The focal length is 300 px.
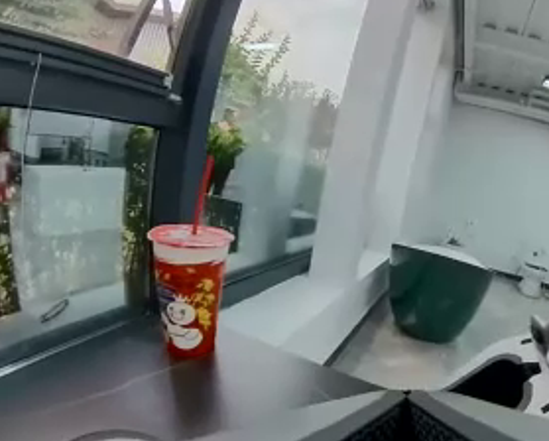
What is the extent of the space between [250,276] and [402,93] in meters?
1.804

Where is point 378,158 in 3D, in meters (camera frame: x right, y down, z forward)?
(0.512, -0.330, 1.459)

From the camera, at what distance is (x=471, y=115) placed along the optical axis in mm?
3441

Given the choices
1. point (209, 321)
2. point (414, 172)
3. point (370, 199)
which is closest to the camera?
point (209, 321)

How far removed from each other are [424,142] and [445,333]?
1.866 metres

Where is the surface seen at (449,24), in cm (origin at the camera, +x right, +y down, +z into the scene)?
(134.2, -179.7, 206.6)

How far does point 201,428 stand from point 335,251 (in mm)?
1303

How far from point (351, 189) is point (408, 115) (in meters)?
1.177

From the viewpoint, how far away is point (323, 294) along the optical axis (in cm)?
140.8

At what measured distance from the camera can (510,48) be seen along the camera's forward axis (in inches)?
87.21

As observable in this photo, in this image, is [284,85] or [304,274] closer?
[284,85]

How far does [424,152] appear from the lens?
107.17 inches

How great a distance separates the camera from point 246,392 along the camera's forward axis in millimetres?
300

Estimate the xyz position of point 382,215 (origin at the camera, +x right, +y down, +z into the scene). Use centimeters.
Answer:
(83.7, -5.0, 225.9)

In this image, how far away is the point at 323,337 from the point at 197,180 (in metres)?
0.907

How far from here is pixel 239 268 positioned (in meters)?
1.447

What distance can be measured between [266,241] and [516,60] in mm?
3473

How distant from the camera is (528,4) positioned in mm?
1674

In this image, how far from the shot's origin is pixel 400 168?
217.8 centimetres

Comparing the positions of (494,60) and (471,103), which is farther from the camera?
(471,103)

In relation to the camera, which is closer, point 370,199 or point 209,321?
point 209,321

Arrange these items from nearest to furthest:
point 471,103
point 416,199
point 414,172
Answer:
1. point 414,172
2. point 416,199
3. point 471,103

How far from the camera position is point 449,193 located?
367.5cm
